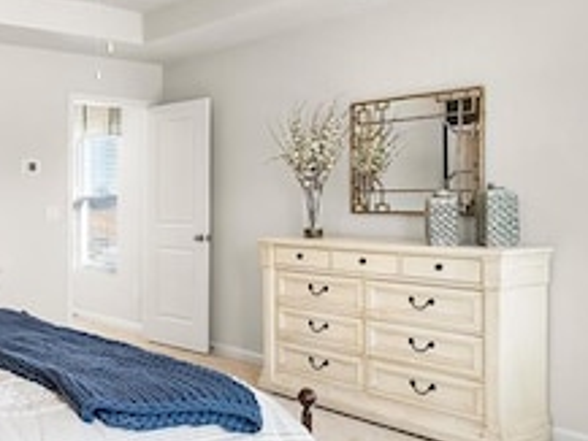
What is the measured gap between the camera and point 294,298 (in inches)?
193

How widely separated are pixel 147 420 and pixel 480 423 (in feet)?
7.91

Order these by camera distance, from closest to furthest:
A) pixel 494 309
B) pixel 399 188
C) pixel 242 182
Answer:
pixel 494 309 < pixel 399 188 < pixel 242 182

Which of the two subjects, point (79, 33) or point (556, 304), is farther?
point (79, 33)

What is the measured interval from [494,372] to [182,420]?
227 centimetres

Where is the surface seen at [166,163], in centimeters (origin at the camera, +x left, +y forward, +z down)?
(106, 649, -46)

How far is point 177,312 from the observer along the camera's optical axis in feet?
21.2

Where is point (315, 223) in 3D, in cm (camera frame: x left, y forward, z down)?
(-11, 531, 3)

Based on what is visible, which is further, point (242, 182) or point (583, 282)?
point (242, 182)

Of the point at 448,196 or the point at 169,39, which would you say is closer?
the point at 448,196

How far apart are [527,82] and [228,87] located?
2.42 m

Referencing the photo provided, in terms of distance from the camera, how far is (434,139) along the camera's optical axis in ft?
15.6

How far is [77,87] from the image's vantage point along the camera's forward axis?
6133mm

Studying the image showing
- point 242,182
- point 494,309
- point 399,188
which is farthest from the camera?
point 242,182

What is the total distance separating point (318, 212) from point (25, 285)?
2265 mm

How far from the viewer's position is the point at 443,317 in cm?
414

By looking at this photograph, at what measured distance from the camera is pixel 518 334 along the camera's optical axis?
407cm

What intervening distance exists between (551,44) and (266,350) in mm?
2341

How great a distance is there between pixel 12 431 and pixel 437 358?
275 cm

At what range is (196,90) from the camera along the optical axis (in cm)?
640

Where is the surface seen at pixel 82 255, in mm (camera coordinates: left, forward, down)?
(2268, 8259, 375)

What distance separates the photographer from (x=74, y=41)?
5.70 meters

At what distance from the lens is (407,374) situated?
4.29 metres
